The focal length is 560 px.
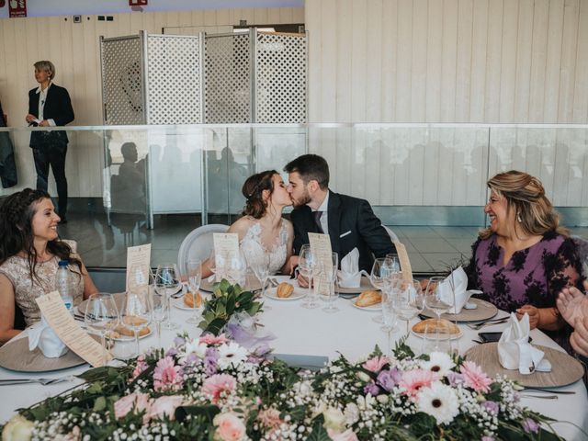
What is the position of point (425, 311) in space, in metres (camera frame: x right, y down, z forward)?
(0.46, 0.32, 1.97)

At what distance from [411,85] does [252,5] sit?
2959 millimetres

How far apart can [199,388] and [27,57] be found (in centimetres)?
907

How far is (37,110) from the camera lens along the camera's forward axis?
24.2ft

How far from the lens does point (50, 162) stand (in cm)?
521

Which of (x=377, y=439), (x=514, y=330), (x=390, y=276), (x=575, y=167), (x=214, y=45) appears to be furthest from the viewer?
(x=214, y=45)

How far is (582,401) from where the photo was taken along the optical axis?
4.49ft

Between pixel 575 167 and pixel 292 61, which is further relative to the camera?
pixel 292 61

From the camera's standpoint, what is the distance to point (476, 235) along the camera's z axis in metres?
5.23

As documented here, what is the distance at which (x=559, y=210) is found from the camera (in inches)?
196

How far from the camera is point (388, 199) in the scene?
17.0 feet

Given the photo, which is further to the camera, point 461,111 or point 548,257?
point 461,111

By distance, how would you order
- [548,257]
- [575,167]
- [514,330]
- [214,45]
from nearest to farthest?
[514,330]
[548,257]
[575,167]
[214,45]

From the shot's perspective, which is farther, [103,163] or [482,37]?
[482,37]

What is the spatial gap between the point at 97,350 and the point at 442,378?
97 centimetres

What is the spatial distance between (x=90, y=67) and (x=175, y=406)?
28.4ft

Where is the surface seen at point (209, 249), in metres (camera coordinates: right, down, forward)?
(-0.48, 0.16, 3.20)

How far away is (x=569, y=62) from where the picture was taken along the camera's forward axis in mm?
7027

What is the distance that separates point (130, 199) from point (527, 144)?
11.8ft

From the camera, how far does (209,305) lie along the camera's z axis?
172 cm

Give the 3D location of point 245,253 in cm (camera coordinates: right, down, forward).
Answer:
(-28, 19, 322)

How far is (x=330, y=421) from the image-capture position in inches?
39.9

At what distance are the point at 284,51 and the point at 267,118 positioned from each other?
83 cm
